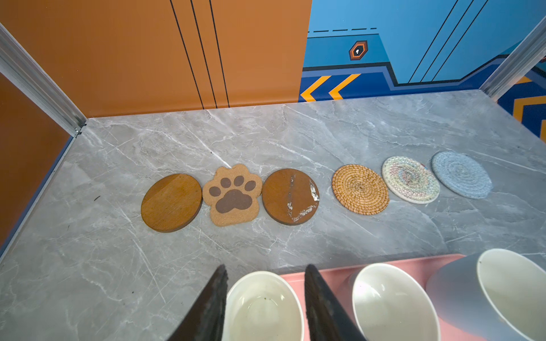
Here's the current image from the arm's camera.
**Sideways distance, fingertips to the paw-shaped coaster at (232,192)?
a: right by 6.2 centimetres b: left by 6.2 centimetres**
b

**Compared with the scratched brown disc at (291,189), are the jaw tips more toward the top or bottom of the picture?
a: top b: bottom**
b

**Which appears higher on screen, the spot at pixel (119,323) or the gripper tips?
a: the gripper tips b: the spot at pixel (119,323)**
a

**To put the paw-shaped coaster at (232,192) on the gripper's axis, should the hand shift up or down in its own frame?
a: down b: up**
a

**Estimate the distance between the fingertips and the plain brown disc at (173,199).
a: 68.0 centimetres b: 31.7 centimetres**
b

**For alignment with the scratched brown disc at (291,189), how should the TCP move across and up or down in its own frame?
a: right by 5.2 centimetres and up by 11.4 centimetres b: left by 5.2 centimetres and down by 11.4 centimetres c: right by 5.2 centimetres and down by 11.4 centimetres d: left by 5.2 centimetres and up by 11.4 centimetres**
c

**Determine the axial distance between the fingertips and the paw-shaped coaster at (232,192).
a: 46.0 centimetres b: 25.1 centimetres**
b

